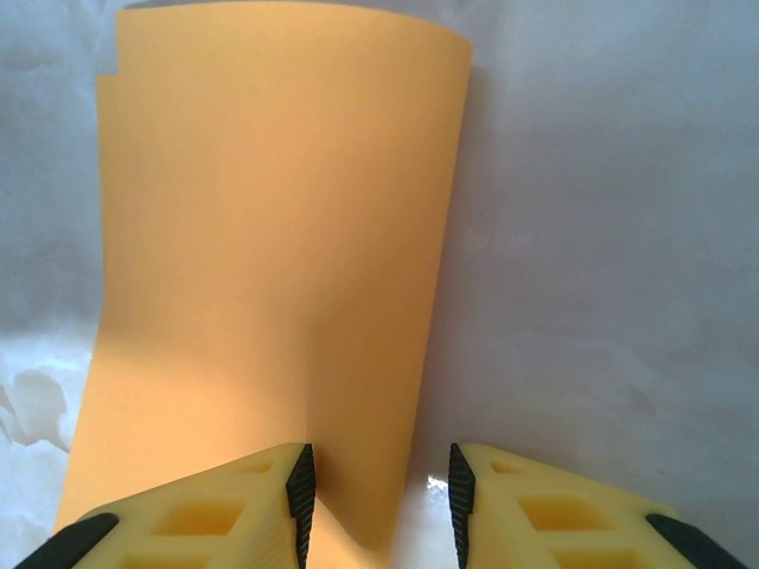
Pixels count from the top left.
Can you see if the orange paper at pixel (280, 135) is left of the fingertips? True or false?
True.

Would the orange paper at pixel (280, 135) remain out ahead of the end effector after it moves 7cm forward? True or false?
False.

